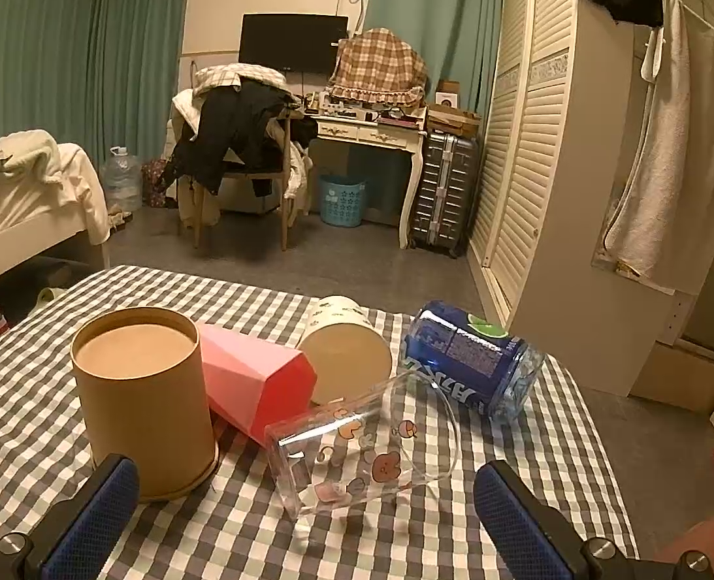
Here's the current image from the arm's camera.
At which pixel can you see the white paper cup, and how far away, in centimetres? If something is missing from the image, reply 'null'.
(348, 349), 28.1 cm
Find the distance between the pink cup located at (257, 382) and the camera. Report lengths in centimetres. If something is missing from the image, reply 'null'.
~22.1 cm.
